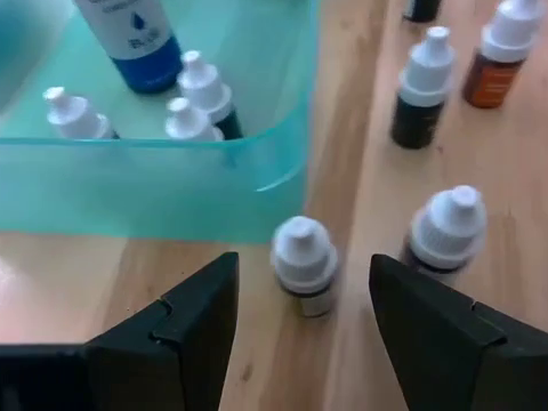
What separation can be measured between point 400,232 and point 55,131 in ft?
0.565

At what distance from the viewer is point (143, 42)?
169mm

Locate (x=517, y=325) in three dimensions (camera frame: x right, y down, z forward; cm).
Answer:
(4.3, 2.1, 6.5)

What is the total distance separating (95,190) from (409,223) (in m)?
0.107

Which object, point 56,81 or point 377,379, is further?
point 56,81

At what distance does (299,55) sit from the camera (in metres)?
0.193

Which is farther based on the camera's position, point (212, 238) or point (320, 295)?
point (212, 238)

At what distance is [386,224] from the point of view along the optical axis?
0.449 feet

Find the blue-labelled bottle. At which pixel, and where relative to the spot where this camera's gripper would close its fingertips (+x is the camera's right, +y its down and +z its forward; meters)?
(135,47), offset (-0.075, -0.092, 0.060)

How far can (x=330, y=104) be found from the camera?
6.79 inches

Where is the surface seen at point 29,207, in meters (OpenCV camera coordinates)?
(-0.086, 0.001, 0.130)

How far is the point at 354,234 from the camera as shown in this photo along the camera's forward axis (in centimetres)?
13.6

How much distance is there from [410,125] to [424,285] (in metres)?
0.080

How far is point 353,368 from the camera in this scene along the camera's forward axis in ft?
0.370

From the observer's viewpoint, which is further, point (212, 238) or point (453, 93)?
point (453, 93)

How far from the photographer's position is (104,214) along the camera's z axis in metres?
0.128

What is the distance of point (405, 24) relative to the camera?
19.5 centimetres

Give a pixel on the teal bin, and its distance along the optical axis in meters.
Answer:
(139, 184), 0.102 meters

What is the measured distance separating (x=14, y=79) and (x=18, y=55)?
0.074 feet
